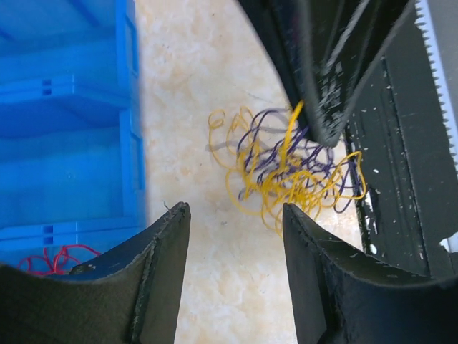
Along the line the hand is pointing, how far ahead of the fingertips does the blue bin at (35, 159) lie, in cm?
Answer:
20.9 centimetres
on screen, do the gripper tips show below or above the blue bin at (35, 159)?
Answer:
Below
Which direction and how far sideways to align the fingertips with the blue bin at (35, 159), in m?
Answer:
Left by 0.282 metres
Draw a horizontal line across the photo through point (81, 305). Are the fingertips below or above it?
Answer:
Above
